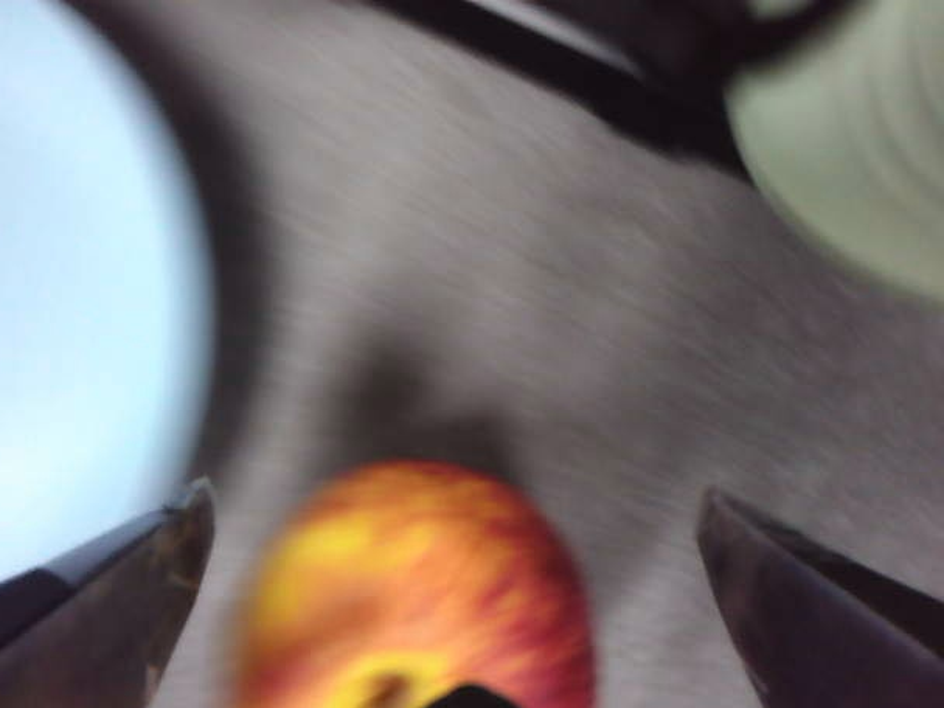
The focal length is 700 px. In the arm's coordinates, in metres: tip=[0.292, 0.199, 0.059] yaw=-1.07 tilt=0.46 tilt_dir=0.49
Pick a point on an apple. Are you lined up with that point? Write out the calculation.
Apple: pixel (418, 581)
Where the gripper would land: (458, 505)
Gap right in the picture ~ -0.007 m
Gap up in the picture ~ -0.011 m
Picture right, in the arm's axes = (cos(yaw), sin(yaw)) = (cos(-1.07), sin(-1.07)) = (0.480, -0.877)
Picture up, in the arm's axes = (-sin(yaw), cos(yaw)) = (0.877, 0.480)
Move = gap right * picture right + gap up * picture up = -0.007 * (0.480, -0.877) + (-0.011) * (0.877, 0.480) = (-0.013, 0.001) m
Target = tip + move = (0.292, 0.199) + (-0.013, 0.001) = (0.279, 0.200) m
Distance to move = sqrt((-0.013)**2 + 0.001**2) = 0.013 m
Lined up (within 0.02 m)? 0.013 < 0.02, so yes
